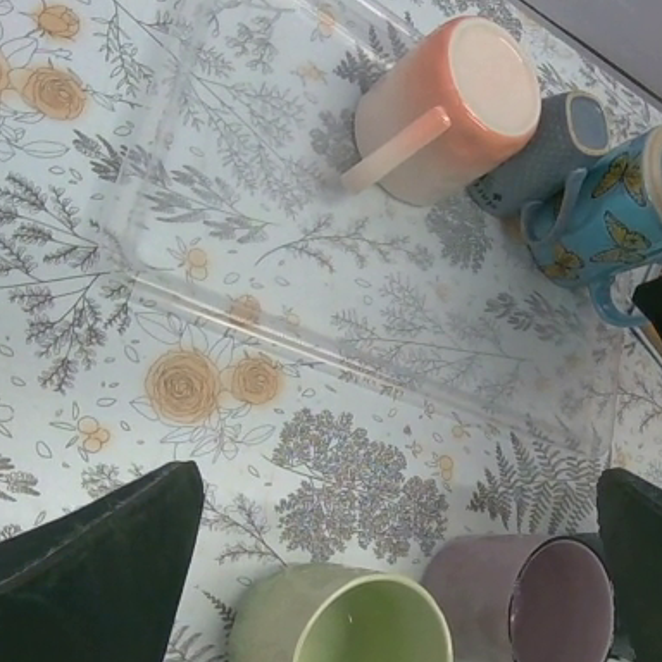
Work out how far left or right the pink mug near <443, 109> is from the claw. Right: 2.2 centimetres
How far ahead, along the approach direction, is the pink mug near <443, 109> from the gripper fingers? Approximately 28.0 centimetres
